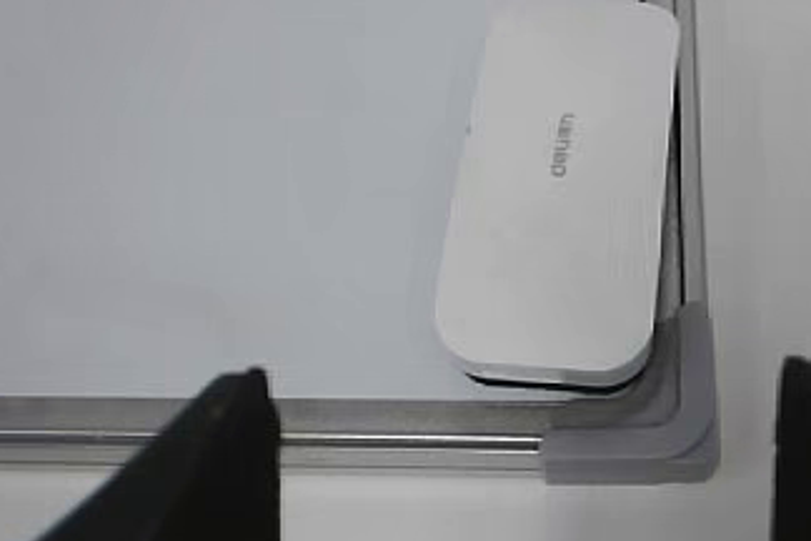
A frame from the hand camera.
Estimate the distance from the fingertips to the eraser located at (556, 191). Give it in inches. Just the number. 8.9
